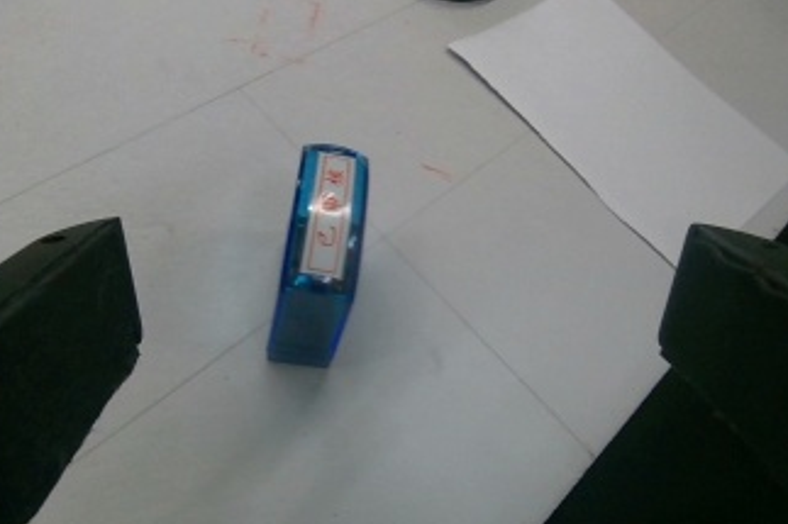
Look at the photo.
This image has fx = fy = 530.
The width of the blue plastic rectangular stamp is 2 cm.
The span of the blue plastic rectangular stamp along its longest direction is 7 cm.
